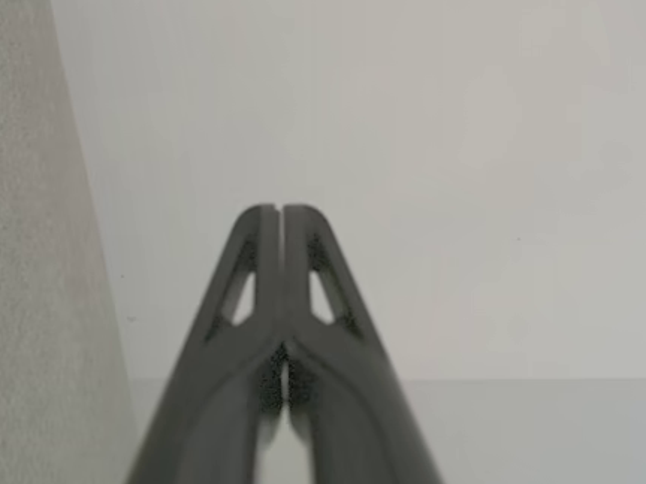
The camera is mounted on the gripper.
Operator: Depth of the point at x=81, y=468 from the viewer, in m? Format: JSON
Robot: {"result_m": 0.388}
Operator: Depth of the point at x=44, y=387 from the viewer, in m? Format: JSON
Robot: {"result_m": 0.333}
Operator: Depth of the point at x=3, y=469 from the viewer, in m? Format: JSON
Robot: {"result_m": 0.292}
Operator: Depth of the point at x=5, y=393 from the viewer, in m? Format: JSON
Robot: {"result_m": 0.292}
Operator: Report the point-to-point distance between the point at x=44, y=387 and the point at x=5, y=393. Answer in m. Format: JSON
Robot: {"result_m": 0.040}
